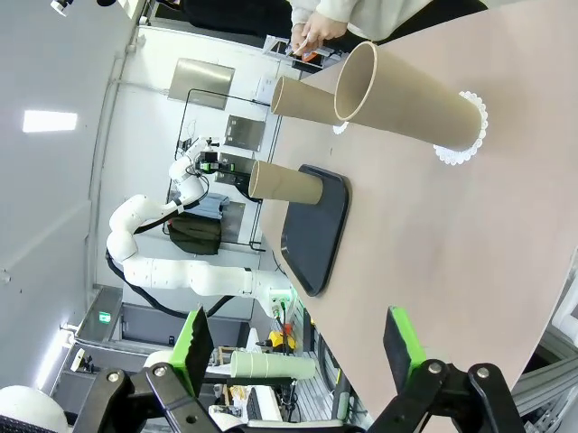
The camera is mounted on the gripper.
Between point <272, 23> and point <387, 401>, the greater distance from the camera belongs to point <272, 23>.
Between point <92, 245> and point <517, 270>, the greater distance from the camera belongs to point <92, 245>.
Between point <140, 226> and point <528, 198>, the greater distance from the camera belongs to point <140, 226>.
